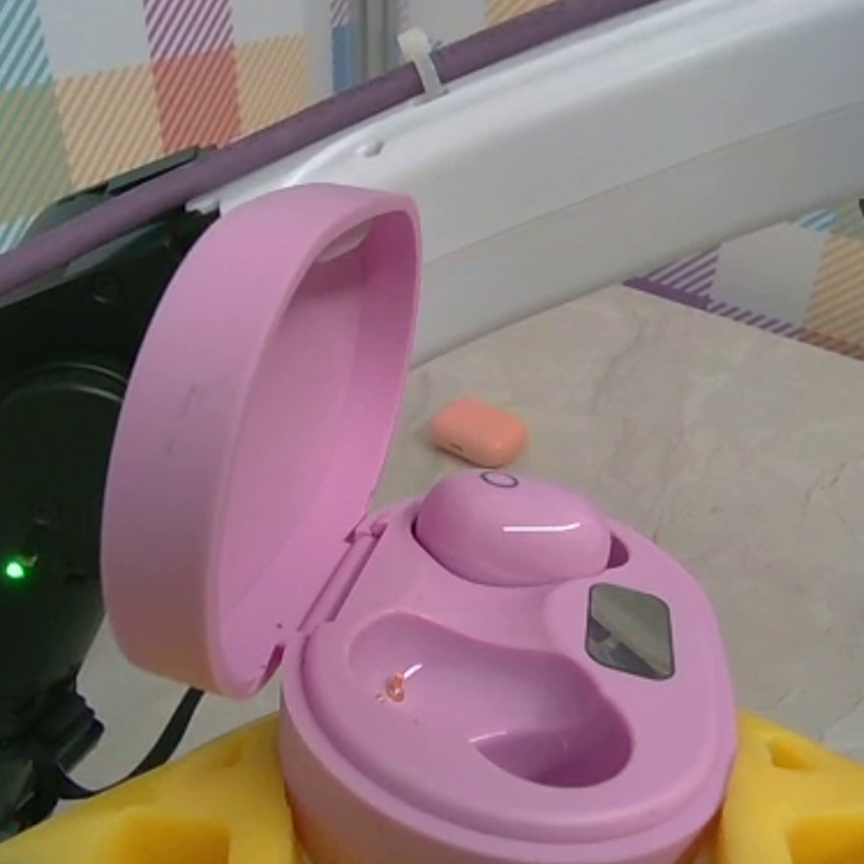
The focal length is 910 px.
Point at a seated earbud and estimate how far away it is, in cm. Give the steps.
Pixel: (497, 530)
Endpoints: (414, 529), (608, 529)
Span in the image = 608 - 414 = 194 px
Actual span ≈ 2.1 cm
Distance from the camera = focal length * actual span / span in the image = 910 * 2.1 / 194 = 9.9 cm
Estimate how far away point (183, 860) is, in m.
0.068
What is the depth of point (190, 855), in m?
0.068
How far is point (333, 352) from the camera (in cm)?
9.9
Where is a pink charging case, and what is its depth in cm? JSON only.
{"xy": [507, 740], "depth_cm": 7.4}
